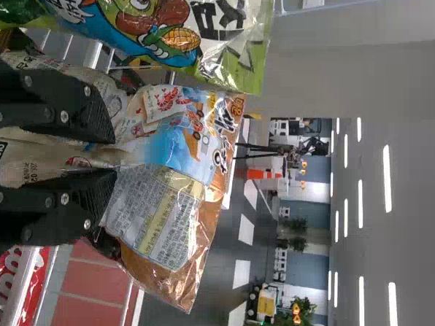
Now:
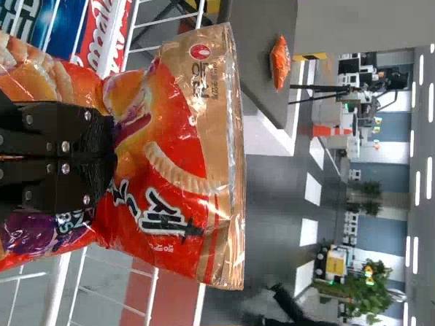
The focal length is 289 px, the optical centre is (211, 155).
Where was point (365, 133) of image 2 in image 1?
[293, 174]
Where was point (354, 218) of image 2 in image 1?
[283, 254]
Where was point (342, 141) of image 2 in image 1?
[273, 183]
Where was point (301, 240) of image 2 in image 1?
[234, 282]
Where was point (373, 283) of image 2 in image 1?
[300, 321]
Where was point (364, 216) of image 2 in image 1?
[292, 252]
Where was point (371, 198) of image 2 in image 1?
[298, 234]
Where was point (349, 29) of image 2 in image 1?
[281, 98]
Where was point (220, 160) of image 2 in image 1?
out of view
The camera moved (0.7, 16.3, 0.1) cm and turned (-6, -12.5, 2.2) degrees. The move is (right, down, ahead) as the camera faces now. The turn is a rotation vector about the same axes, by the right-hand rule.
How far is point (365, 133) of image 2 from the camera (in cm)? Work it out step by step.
Same point in image 1: (293, 174)
Lens distortion: small
Without the rotation = (293, 174) rotated by (6, 12.5, -2.2) degrees = (367, 139)
Disparity in y = 139 − 133 = 6 px, too small to triangulate
Depth by eye ≈ 745.9 cm
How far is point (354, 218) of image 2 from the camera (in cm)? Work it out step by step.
Same point in image 1: (283, 254)
Lens distortion: small
Without the rotation = (283, 254) rotated by (6, 12.5, -2.2) degrees = (355, 224)
Disparity in y = 224 − 218 = 6 px, too small to triangulate
Depth by eye ≈ 745.8 cm
